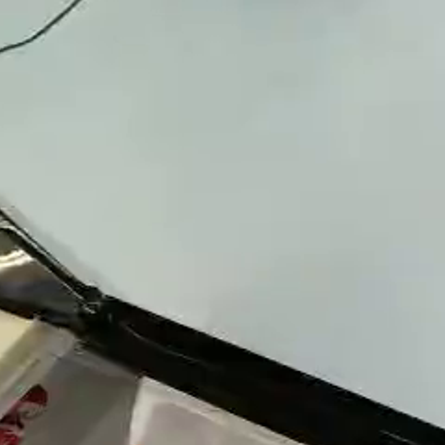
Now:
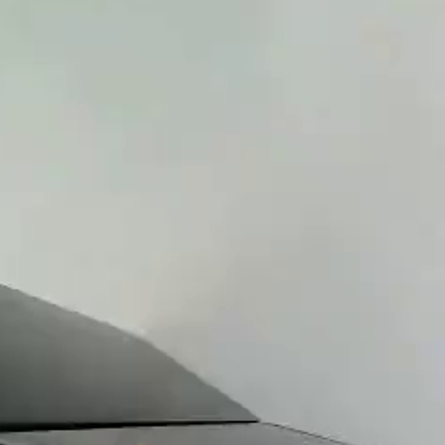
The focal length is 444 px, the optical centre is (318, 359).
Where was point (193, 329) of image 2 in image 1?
[226, 332]
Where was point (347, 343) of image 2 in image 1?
[372, 362]
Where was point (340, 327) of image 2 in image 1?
[366, 346]
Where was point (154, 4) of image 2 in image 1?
[230, 50]
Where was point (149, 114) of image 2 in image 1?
[212, 139]
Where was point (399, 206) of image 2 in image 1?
[432, 244]
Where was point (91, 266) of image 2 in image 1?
[138, 264]
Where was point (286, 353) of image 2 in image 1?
[312, 364]
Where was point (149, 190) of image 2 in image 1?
[202, 204]
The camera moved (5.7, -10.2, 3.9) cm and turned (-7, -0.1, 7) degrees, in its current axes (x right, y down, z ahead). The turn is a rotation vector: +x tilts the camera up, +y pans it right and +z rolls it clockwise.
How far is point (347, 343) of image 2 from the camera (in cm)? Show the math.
In image 1: (372, 362)
Lens distortion: small
With the camera's turn undone = (372, 362) rotated by (7, 0.1, -7) degrees = (370, 301)
Parallax in y = 301 - 343 = -42 px
Pixels from centre = 301 - 359 = -58 px
Depth = (focal length × move down - pixels from centre × move ahead) / parallax = (444 × (-10.2) - (-58) × 3.9) / (-42) = (-4528.8 - (-226.2)) / (-42) = -4302.6 / (-42) = 102.4 cm
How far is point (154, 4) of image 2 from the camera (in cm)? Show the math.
In image 1: (230, 50)
Lens distortion: too large to triangulate
Depth by eye ≈ 124.2 cm
